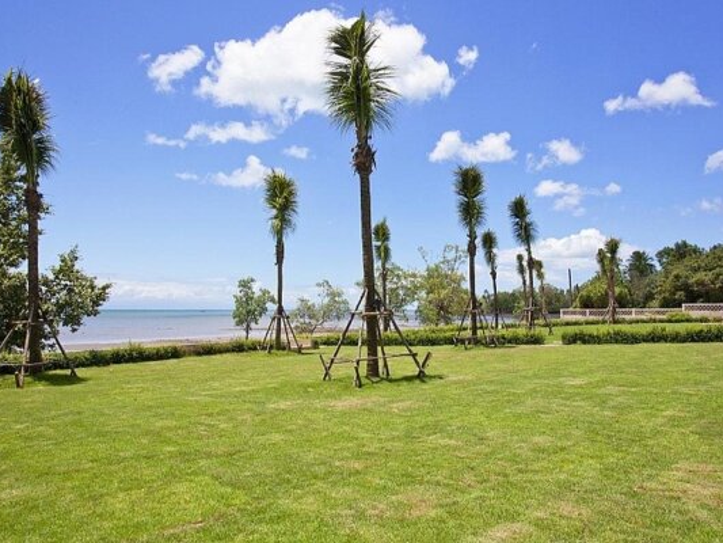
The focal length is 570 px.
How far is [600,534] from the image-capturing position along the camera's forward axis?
474cm

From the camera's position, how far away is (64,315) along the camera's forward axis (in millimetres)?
27210

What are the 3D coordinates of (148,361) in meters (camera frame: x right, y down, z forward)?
(-9.02, 3.83, 24.49)

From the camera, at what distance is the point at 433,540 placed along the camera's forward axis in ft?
15.6

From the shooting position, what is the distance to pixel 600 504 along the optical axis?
5.41m

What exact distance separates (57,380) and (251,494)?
1396 centimetres

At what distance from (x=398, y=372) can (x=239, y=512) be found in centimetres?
1187

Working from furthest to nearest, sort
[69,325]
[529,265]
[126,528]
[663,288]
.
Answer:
[663,288], [529,265], [69,325], [126,528]

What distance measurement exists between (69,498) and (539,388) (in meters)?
9.49

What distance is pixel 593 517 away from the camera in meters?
5.10

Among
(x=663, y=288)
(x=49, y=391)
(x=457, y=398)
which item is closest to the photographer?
(x=457, y=398)

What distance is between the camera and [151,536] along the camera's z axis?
16.7ft

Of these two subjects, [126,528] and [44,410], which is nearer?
[126,528]

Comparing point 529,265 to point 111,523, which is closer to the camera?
point 111,523

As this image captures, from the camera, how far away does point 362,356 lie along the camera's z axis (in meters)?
23.6

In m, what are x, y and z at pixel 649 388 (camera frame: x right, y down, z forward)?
(6.13, 2.50, 11.90)

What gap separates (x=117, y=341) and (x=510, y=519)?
64863mm

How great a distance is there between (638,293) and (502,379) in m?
68.5

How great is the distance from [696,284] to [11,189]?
189 feet

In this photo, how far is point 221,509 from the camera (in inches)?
223

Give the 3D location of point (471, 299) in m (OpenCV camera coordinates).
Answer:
(5.06, 1.28, 25.96)

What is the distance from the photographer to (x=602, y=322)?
136 ft

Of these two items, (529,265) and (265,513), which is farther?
(529,265)
